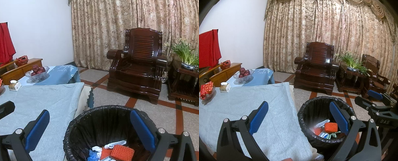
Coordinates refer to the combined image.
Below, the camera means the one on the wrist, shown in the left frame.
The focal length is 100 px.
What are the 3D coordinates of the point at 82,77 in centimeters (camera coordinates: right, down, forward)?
(-35.4, -6.5, 213.2)

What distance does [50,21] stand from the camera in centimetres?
183.6

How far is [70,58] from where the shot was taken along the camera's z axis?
2.698 m

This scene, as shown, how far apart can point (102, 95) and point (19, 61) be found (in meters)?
1.460

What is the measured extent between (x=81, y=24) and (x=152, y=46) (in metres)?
1.783

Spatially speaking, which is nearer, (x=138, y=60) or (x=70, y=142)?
(x=70, y=142)

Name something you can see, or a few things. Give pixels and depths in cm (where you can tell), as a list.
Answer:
- foam net (122, 151)
- dark wooden armchair (137, 71): 133.2 cm
- bin (73, 125): 35.3 cm
- plant (188, 56)

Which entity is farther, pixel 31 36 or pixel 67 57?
pixel 67 57

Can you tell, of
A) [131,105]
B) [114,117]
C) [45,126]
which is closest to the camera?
[45,126]

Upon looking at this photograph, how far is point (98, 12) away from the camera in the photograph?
1.942 metres

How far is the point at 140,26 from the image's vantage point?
1.578 meters

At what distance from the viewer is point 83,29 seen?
231.0cm

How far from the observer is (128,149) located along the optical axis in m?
0.367

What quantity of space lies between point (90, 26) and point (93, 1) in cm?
69.7

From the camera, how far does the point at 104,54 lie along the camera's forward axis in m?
2.320

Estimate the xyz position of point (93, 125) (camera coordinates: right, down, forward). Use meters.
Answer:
(-0.025, 0.211, 0.435)

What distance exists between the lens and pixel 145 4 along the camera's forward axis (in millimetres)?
1335

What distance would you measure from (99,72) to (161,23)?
1.746 m
